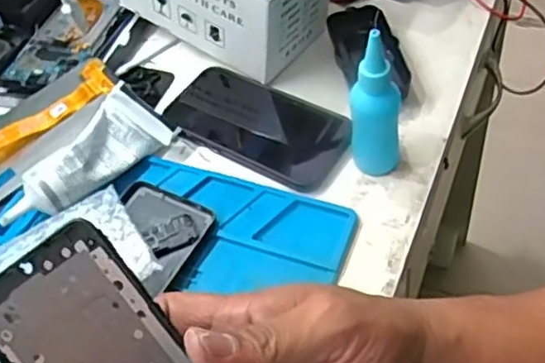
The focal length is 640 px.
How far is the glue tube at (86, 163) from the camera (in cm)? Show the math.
Opposite edges: (4, 225), (137, 100)
Physical size ~ 13.6 cm
Size in the image = sqrt((137 - 4)**2 + (225 - 100)**2) = 183 px
Distance = focal length * physical size / size in the image = 640 * 13.6 / 183 = 47.6 cm
